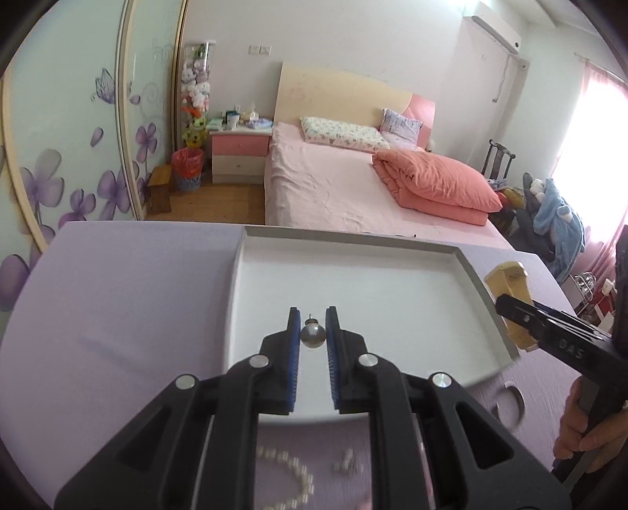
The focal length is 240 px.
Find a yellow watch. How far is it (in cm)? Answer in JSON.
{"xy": [508, 281], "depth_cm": 16.7}
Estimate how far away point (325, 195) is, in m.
1.034
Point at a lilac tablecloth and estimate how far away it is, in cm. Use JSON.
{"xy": [117, 297], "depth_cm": 19.9}
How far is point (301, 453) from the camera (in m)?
0.142
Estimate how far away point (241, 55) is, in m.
1.338
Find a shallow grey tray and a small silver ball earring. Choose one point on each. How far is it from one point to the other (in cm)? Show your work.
Shallow grey tray: pixel (466, 263), depth: about 31.2 cm
Small silver ball earring: pixel (313, 335), depth: about 11.7 cm
Offset across the image: about 23.4 cm
Depth offset = 31.2 - 11.7 = 19.5 cm
Straight-line distance = sqrt(offset across the image^2 + depth offset^2) = sqrt(23.4^2 + 19.5^2) = 30.5 cm
